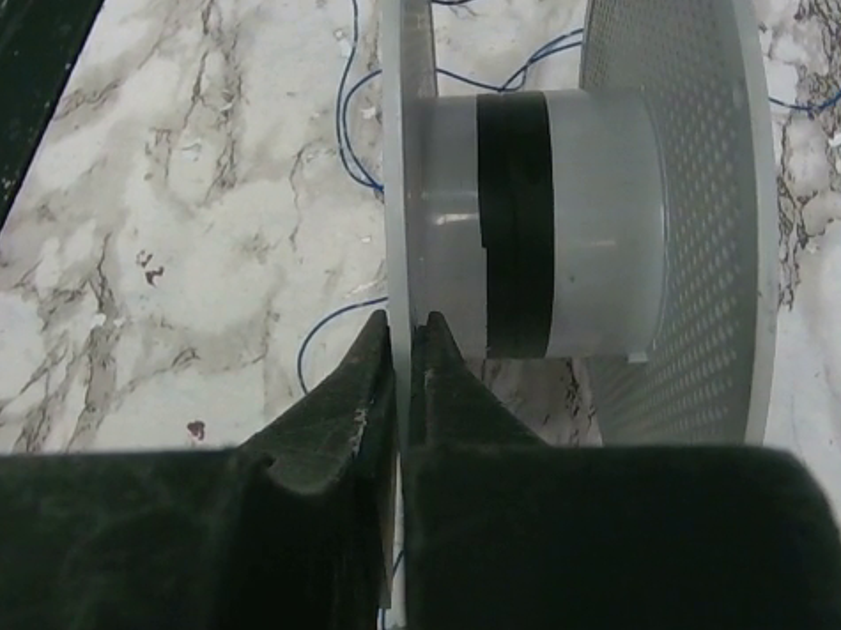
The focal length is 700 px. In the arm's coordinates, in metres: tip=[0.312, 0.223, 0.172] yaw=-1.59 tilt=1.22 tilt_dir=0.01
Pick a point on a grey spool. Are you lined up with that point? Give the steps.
Grey spool: pixel (661, 264)
Where the gripper would land if lowered straight down: (417, 329)
Gap right in the picture: about 0.058 m
Gap up in the picture: about 0.019 m
Picture right, in the arm's axes = (cos(yaw), sin(yaw)) = (cos(-1.59), sin(-1.59)) = (-0.019, -1.000)
Picture up, in the arm's axes = (-sin(yaw), cos(yaw)) = (1.000, -0.019)
Move = gap right * picture right + gap up * picture up = 0.058 * (-0.019, -1.000) + 0.019 * (1.000, -0.019) = (0.018, -0.058) m
Goal = tip + move = (0.312, 0.223) + (0.018, -0.058) = (0.330, 0.165) m
Length of the move = sqrt(0.018^2 + (-0.058)^2) = 0.061 m
Lined up (within 0.02 m)? 0.061 >= 0.02, so no
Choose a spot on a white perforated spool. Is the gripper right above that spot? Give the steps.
White perforated spool: pixel (670, 30)
Where the gripper would land if lowered straight down: (417, 329)
Gap right in the picture: about 0.061 m
Gap up in the picture: about 0.067 m
Picture right, in the arm's axes = (cos(yaw), sin(yaw)) = (cos(-1.59), sin(-1.59)) = (-0.019, -1.000)
Picture up, in the arm's axes = (-sin(yaw), cos(yaw)) = (1.000, -0.019)
Move = gap right * picture right + gap up * picture up = 0.061 * (-0.019, -1.000) + 0.067 * (1.000, -0.019) = (0.066, -0.062) m
Goal = tip + move = (0.312, 0.223) + (0.066, -0.062) = (0.378, 0.161) m
Length of the move = sqrt(0.066^2 + (-0.062)^2) = 0.091 m
Lined up (within 0.02 m)? 0.091 >= 0.02, so no
